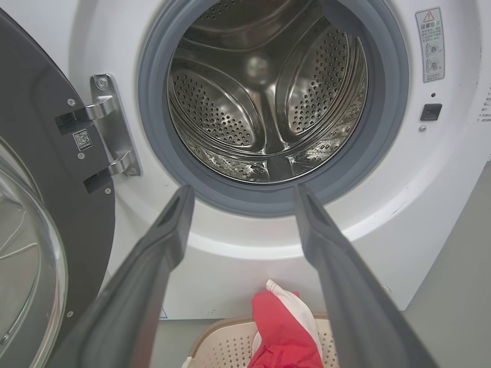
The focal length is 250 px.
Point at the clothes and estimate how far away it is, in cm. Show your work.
Pixel: (283, 331)
Endpoints: (255, 323), (316, 323)
Size in pixels = 316 - 255 = 61 px
True size: about 10.6 cm
Distance = focal length * true size / size in pixels = 250 * 10.6 / 61 = 43.4 cm
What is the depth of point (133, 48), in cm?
28.5
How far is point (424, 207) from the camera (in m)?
0.380
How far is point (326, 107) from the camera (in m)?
0.707
